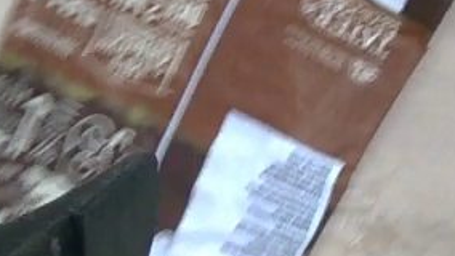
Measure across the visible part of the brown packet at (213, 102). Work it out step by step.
True size: about 16.3 cm
Edge pixels: (14, 1), (350, 172)
Size in pixels = sqrt((350 - 14)^2 + (172 - 1)^2) = 377 px
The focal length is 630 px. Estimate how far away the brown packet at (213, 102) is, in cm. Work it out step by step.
Depth = focal length * true size / size in pixels = 630 * 16.3 / 377 = 27.2 cm
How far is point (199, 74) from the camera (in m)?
0.274
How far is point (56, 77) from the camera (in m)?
0.250
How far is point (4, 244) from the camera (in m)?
0.090
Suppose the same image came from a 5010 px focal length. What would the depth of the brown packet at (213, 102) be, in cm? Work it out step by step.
Depth = focal length * true size / size in pixels = 5010 * 16.3 / 377 = 216.6 cm
